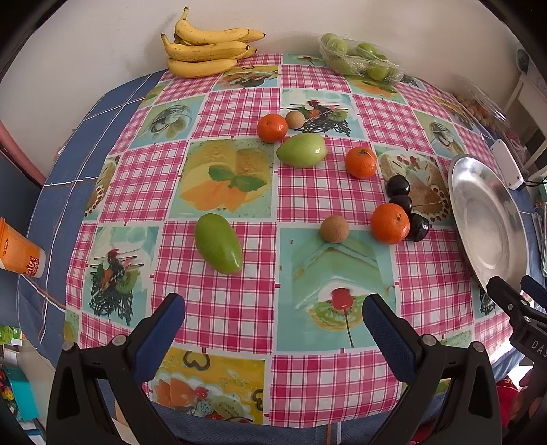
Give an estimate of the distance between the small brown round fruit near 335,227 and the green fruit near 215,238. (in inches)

4.1 in

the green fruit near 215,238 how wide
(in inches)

1.4 in

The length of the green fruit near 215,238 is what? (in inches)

2.3 in

